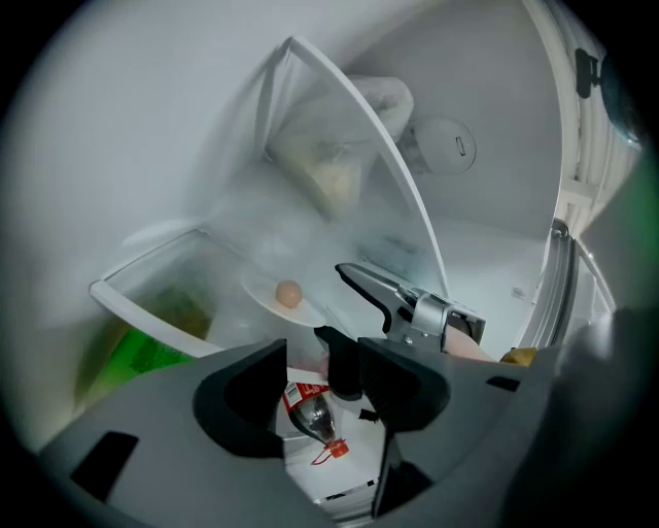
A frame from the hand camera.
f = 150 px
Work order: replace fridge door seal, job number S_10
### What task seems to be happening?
A gripper seems to be putting an egg into a fridge or taking one out.

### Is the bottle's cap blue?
No, the bottle's cap is red.

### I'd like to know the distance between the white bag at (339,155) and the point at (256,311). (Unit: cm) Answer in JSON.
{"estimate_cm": 38.5}

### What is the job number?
S_10

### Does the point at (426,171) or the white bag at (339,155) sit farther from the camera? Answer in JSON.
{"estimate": "point at (426,171)"}

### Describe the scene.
A wide-angle view looks into a white fridge with clear shelves and bins. A pale bag sits behind a clear panel, something green is in a bin on the left, and a small round brownish object rests near the middle. Grey and black gripper parts fill the lower part of the view, with a red-capped bottle visible between them.

